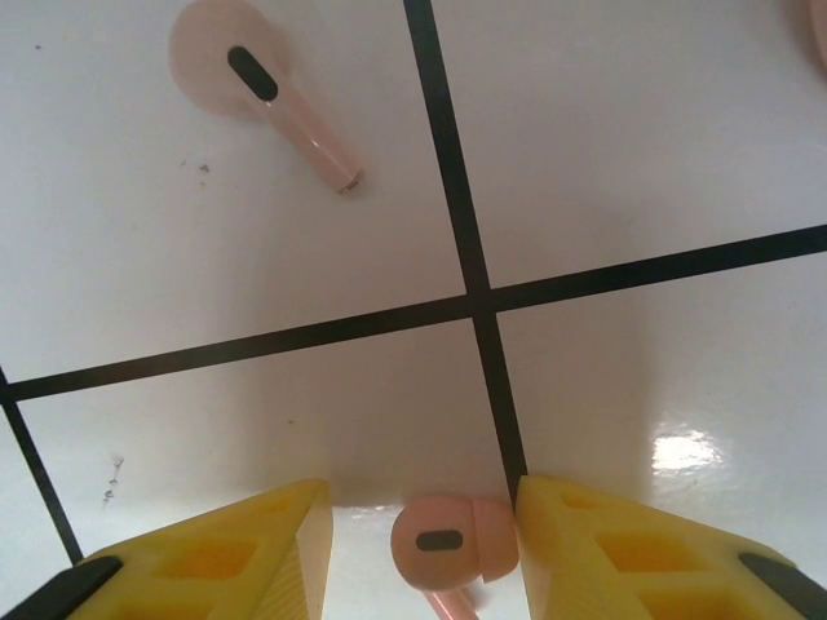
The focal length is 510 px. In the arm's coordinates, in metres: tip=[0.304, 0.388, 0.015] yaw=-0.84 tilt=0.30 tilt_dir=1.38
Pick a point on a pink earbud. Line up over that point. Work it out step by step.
Pink earbud: pixel (452, 540)
Where the gripper would land: (424, 503)
Error right in the image ≈ 0.006 m
Error up in the image ≈ -0.001 m
Image right, in the arm's axes = (cos(yaw), sin(yaw)) = (cos(-0.84), sin(-0.84)) = (0.667, -0.745)
Image up, in the arm's axes = (-sin(yaw), cos(yaw)) = (0.745, 0.667)
Move = error right · image right + error up · image up = 0.006 · (0.667, -0.745) + (-0.001) · (0.745, 0.667) = (0.003, -0.005) m
Goal = tip + move = (0.304, 0.388) + (0.003, -0.005) = (0.307, 0.383) m
Length of the move = √(0.003² + (-0.005)²) = 0.006 m
Lined up before the move (within 0.02 m)? 0.006 < 0.02, so yes
